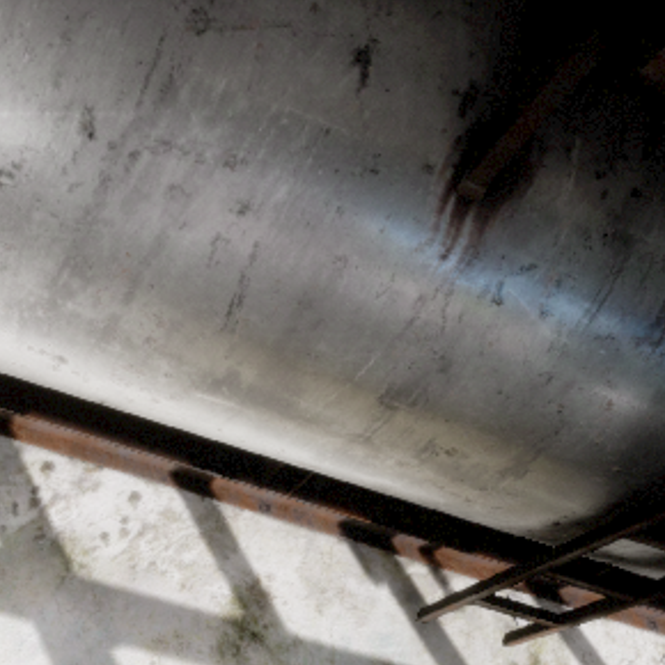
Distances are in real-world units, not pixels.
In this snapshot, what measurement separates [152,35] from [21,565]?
323cm

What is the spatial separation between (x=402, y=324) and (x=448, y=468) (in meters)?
0.93

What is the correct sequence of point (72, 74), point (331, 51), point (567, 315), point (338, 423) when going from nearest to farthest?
point (72, 74) → point (331, 51) → point (567, 315) → point (338, 423)

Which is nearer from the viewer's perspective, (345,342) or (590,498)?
(345,342)

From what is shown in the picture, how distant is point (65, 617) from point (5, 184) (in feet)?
9.13

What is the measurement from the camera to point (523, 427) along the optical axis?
323 centimetres

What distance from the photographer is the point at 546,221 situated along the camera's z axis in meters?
2.75

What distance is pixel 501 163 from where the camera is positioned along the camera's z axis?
252cm

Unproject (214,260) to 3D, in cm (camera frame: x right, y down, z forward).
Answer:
(-44, -28, 262)

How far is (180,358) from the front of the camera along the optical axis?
2.97 meters

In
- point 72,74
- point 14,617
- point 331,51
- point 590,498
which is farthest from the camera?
point 14,617

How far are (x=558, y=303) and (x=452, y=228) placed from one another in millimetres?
529

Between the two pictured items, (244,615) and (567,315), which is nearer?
(567,315)

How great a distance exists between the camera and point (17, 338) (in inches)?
116

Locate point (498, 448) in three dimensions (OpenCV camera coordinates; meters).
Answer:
(0.68, 0.44, 3.34)

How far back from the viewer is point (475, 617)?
5.41m

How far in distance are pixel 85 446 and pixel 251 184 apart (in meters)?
2.82

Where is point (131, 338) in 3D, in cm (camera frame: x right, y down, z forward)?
(-80, 0, 288)

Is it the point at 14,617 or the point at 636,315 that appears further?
the point at 14,617

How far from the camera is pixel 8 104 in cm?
223

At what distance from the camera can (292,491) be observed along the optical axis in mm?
4718

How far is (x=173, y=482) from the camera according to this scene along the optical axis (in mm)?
4842

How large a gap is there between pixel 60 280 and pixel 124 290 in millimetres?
240
